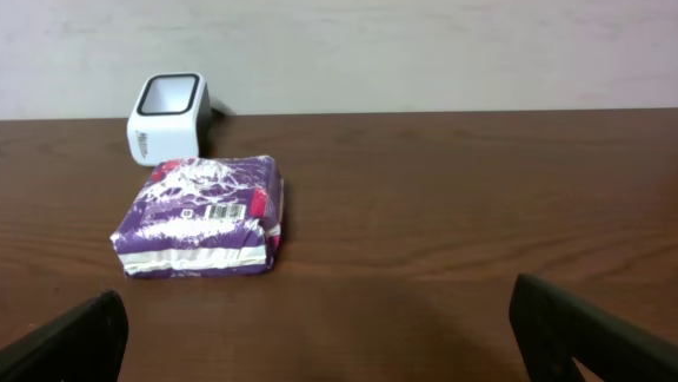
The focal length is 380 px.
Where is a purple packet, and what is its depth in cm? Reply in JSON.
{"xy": [200, 217], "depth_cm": 30.5}
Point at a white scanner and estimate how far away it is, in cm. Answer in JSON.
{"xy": [168, 116], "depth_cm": 47.3}
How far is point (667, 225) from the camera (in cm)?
35.5
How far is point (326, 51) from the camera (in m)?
0.56
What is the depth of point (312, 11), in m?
0.54
